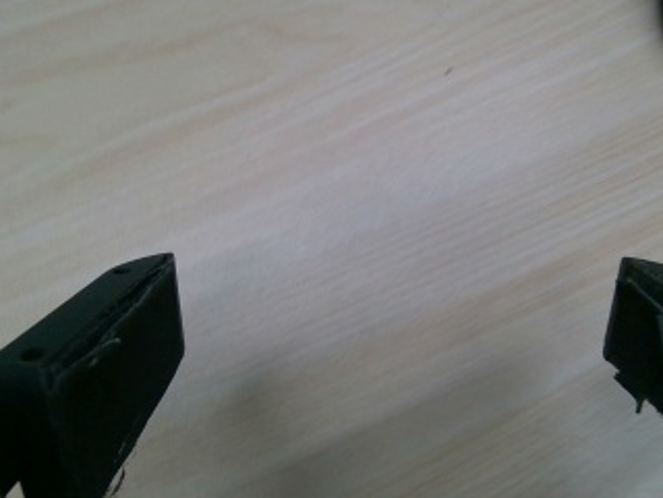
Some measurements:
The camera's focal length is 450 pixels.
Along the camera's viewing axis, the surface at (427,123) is 5.6 in out.
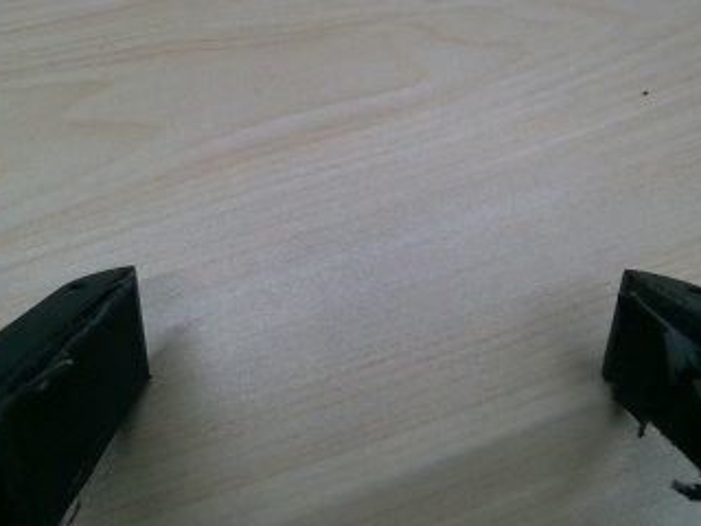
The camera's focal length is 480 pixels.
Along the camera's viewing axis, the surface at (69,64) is 5.3 in out.
